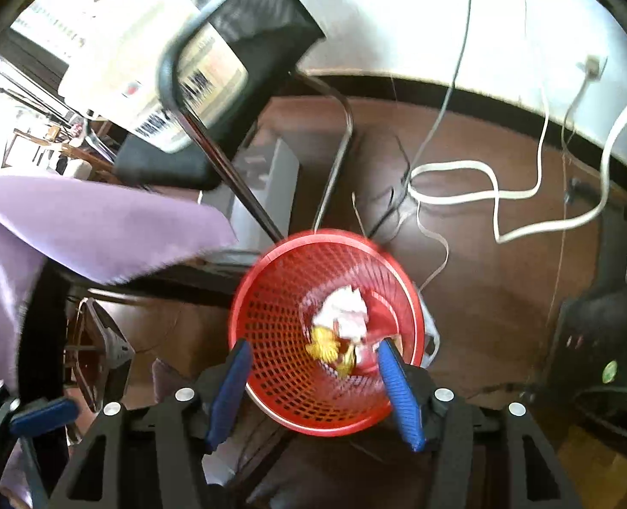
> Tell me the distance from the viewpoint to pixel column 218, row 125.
Approximately 0.346 m
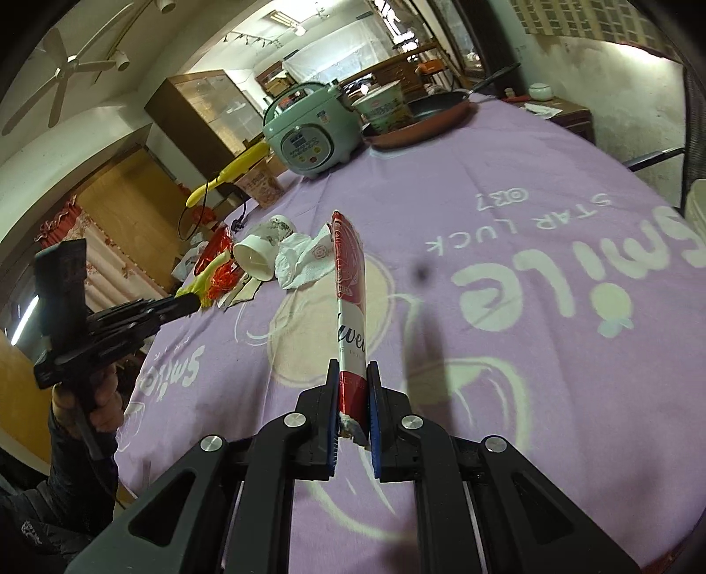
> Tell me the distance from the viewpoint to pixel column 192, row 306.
Approximately 0.216 m
